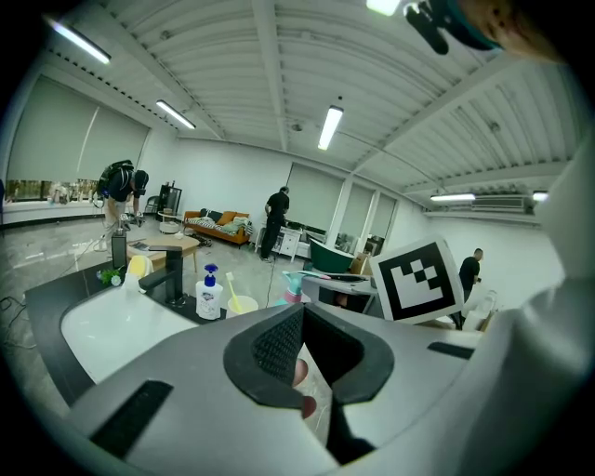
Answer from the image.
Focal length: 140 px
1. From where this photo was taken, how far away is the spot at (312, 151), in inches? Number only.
129.8
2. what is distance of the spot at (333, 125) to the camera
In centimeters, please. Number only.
168.6
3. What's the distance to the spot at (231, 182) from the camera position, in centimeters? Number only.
350.5
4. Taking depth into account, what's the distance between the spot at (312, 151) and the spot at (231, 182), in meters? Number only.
2.355
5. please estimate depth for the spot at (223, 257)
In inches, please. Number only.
96.4
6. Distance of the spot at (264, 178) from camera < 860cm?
yep
